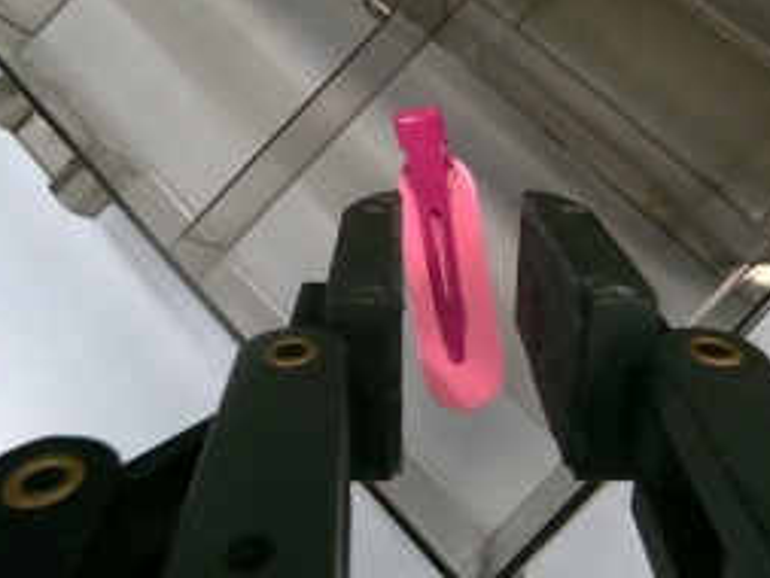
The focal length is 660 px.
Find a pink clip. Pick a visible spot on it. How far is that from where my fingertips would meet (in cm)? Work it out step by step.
Where the fingertips would meet: at (462, 251), depth: about 11.2 cm
Pink clip: at (445, 244), depth: about 9.7 cm
Ahead = object depth - fingertip depth = 9.7 - 11.2 = -1.5 cm
Right of the fingertips: about -0.4 cm
Down from the fingertips: about -0.2 cm
Distance = sqrt(ahead^2 + right^2 + down^2) = sqrt((-1.5)^2 + (-0.4)^2 + (-0.2)^2) = 1.6 cm
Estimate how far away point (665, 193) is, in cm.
15.0
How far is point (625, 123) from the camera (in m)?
0.156
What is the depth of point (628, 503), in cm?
13.7
